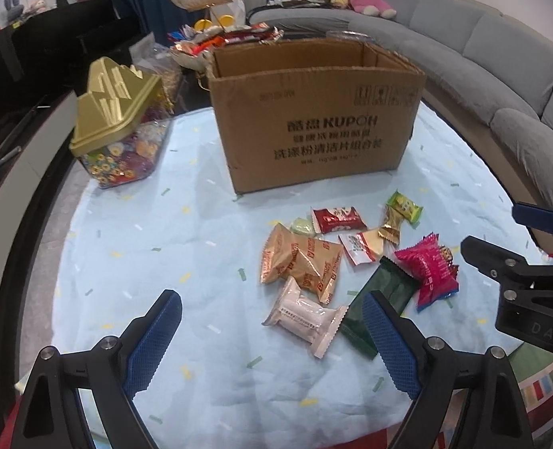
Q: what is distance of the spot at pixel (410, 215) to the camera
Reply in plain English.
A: The camera is 26.6 centimeters from the spot at pixel (410, 215).
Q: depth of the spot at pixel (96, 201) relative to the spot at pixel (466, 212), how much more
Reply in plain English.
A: 4.9 centimeters, approximately.
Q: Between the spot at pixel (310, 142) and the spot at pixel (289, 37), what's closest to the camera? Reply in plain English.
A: The spot at pixel (310, 142), it seems.
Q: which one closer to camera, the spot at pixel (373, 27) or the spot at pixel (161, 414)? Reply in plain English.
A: The spot at pixel (161, 414), I think.
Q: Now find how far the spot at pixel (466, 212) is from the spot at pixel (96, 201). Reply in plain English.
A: Approximately 56.3 centimeters.
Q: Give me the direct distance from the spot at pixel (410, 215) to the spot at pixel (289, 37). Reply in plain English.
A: Somewhere around 102.1 centimeters.
